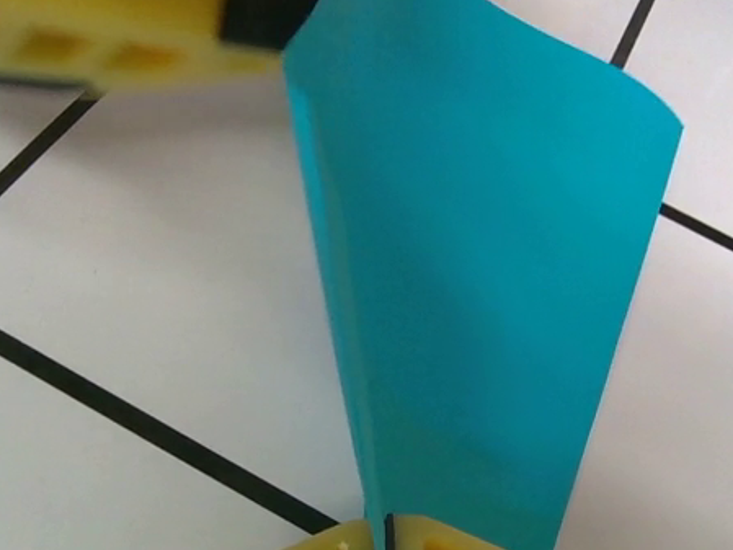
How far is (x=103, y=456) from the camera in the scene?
0.352 ft

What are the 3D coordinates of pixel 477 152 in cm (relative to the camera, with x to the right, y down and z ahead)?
(2.4, -2.7, 14.3)

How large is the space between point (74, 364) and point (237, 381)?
29 millimetres

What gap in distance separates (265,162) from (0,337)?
0.204ft

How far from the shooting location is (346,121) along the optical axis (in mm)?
146

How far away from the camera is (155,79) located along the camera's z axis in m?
0.095

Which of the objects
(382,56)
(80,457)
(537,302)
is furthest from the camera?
(382,56)

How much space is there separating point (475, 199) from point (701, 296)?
0.055m

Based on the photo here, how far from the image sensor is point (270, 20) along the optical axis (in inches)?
3.64

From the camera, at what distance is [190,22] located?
0.082 metres

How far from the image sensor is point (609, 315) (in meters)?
0.133

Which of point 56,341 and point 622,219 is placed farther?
point 622,219

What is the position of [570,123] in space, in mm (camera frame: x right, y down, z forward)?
(48, -36, 153)

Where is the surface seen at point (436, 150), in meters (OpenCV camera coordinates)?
(0.015, -0.027, 0.141)

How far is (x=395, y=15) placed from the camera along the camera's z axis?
0.161 meters

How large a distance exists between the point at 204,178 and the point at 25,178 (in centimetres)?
3.5

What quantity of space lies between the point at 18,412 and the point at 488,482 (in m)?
0.082

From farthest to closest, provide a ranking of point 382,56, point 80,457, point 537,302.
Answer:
1. point 382,56
2. point 537,302
3. point 80,457

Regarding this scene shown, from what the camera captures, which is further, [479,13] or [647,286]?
[479,13]

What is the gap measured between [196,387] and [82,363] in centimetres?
2.1

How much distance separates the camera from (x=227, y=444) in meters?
0.111

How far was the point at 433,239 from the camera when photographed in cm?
13.1

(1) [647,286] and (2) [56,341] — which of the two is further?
(1) [647,286]
